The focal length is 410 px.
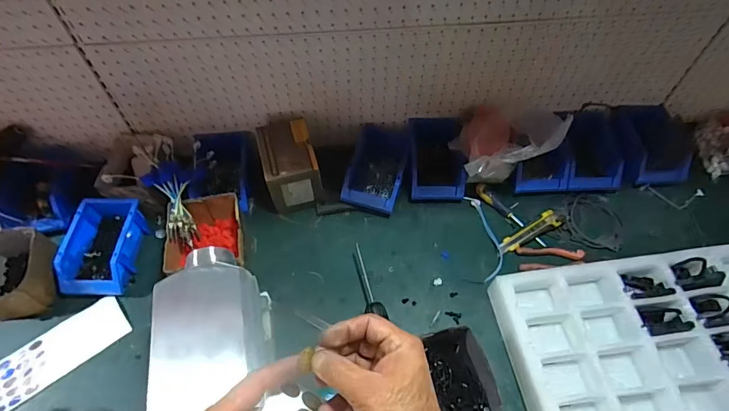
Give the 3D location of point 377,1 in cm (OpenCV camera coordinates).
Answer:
(2.2, -34.6, 70.5)

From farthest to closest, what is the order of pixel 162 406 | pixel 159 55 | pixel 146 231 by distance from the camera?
pixel 146 231 → pixel 159 55 → pixel 162 406

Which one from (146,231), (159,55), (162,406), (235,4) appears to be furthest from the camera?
(146,231)

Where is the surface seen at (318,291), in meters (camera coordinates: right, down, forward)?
(-0.091, 0.171, 0.826)

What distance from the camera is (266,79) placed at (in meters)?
0.82

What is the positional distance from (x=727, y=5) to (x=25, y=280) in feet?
4.48

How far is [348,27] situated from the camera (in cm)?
73.9

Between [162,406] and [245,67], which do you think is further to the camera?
[245,67]

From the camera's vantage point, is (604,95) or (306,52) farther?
(604,95)

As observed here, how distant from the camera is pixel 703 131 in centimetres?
97.0

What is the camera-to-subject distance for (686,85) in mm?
905

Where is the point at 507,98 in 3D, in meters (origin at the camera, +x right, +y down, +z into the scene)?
(0.314, -0.234, 0.907)

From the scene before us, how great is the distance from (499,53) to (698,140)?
56.2 cm

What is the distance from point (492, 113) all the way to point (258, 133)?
1.580 feet

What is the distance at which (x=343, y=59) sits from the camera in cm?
79.9

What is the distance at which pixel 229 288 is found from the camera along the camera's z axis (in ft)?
1.96

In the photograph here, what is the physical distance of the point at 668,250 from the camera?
82.1cm

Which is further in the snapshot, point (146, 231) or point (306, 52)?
point (146, 231)

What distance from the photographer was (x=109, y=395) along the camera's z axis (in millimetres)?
715

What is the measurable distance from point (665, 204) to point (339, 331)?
0.88 meters

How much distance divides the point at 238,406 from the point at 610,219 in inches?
33.54

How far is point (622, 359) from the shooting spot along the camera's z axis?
0.73 metres

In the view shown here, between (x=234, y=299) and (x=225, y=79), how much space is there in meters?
0.45
